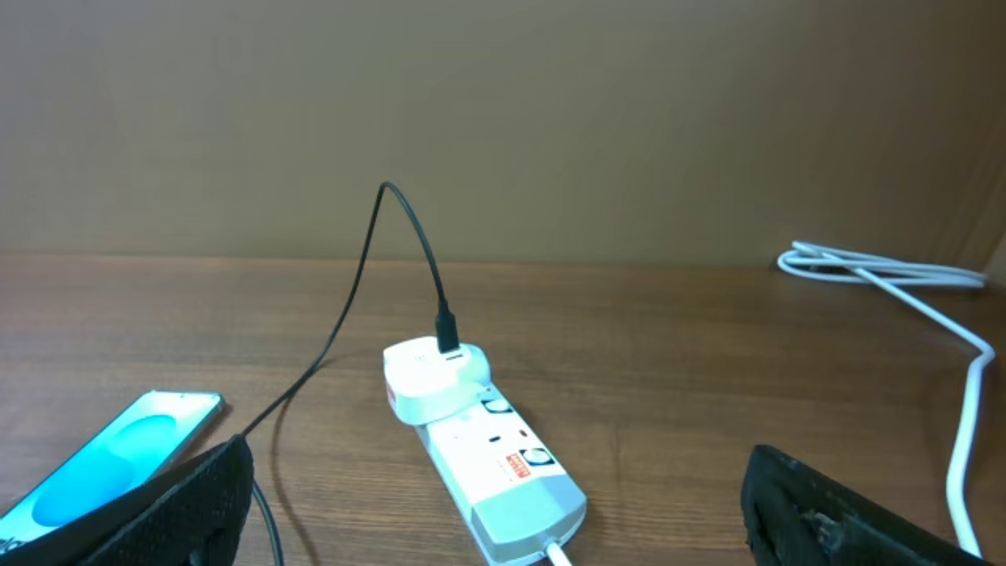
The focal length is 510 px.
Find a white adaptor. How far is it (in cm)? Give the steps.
Position in the image: (437, 382)
Edge pixels: (389, 391), (486, 359)
Size in the image = √((486 - 389)² + (391 - 359)²) = 102 px
Real size ≈ 6.8 cm
Depth = focal length · real size / size in the image = 510 · 6.8 / 102 = 34.0 cm
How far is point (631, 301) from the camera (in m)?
0.548
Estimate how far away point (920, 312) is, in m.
0.521
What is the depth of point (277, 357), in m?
0.451
